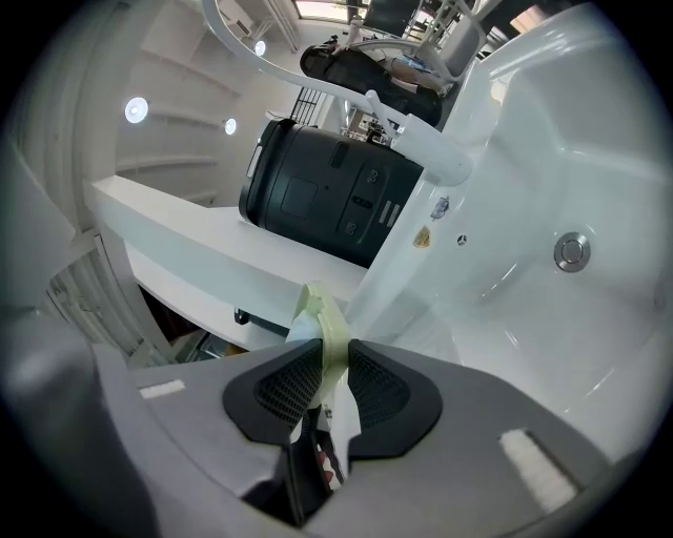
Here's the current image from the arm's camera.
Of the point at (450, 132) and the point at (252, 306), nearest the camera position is the point at (450, 132).
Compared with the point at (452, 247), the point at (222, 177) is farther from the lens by 377.2 centimetres.
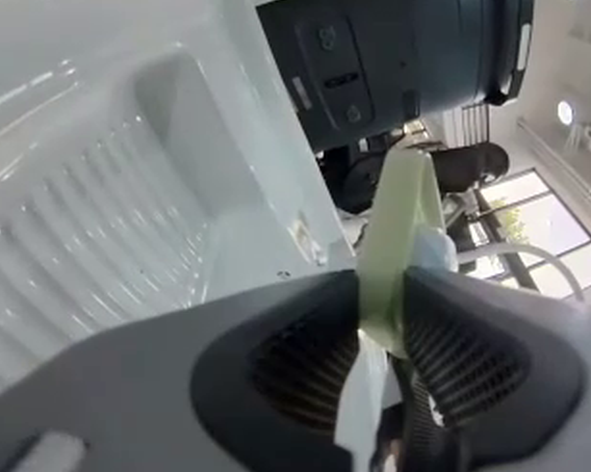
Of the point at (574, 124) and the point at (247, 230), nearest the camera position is the point at (247, 230).
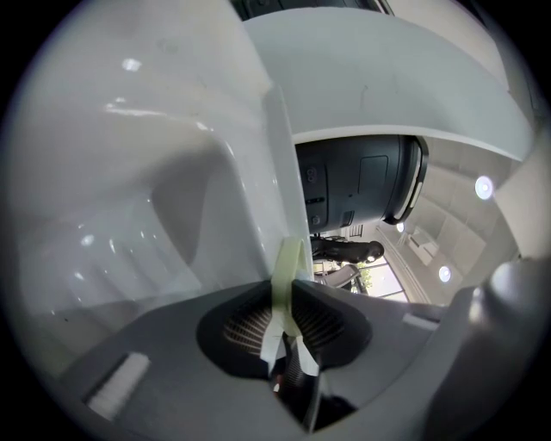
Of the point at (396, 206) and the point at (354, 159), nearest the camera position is the point at (354, 159).
